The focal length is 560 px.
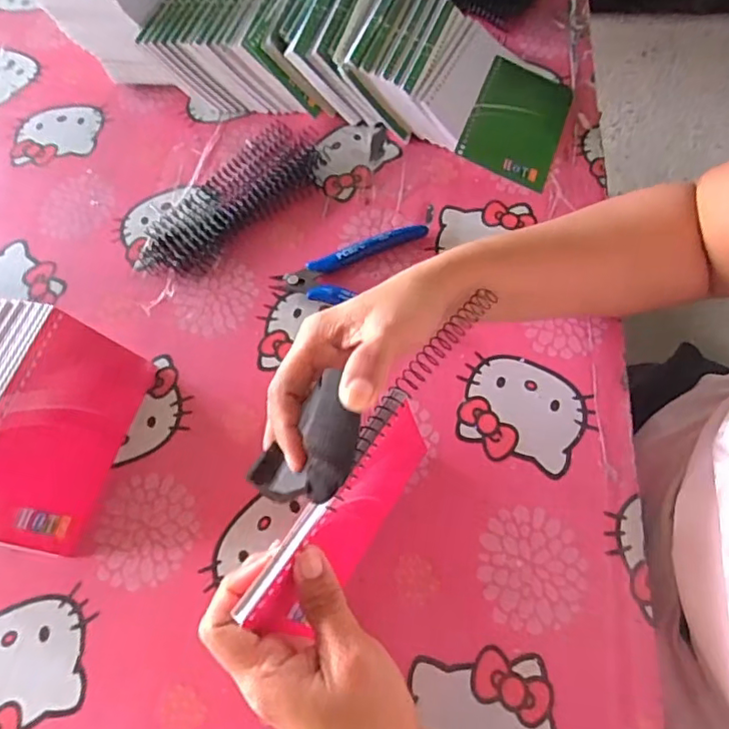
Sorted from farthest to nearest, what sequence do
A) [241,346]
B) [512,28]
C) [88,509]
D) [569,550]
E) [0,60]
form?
1. [0,60]
2. [512,28]
3. [241,346]
4. [88,509]
5. [569,550]

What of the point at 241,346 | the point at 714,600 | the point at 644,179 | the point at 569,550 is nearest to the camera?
the point at 714,600

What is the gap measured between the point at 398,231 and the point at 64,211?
0.932 feet

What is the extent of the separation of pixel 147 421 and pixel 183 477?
0.162ft

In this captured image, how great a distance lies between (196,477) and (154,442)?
0.131 feet

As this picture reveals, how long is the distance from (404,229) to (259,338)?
137 mm

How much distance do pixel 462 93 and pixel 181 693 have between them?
46.9 centimetres

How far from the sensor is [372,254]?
0.427 m

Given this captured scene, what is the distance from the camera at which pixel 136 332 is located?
425mm

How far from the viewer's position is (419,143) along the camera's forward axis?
1.567 ft

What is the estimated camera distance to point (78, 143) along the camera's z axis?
0.517 metres

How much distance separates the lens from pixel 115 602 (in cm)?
34.6

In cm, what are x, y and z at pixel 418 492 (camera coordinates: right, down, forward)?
(3.5, 7.9, 35.4)

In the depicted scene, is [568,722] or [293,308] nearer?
[568,722]

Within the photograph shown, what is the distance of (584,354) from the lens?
0.382 metres

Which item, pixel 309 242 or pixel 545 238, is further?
pixel 309 242

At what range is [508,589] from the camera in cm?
32.6

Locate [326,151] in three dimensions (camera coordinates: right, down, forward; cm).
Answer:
(-3.1, -18.2, 47.2)

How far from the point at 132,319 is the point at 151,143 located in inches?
7.46

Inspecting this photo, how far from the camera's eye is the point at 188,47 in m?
0.472

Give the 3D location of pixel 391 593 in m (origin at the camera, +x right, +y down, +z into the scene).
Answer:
(0.016, 0.131, 0.329)

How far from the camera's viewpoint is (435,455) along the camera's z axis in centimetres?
36.2

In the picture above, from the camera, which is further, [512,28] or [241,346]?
[512,28]
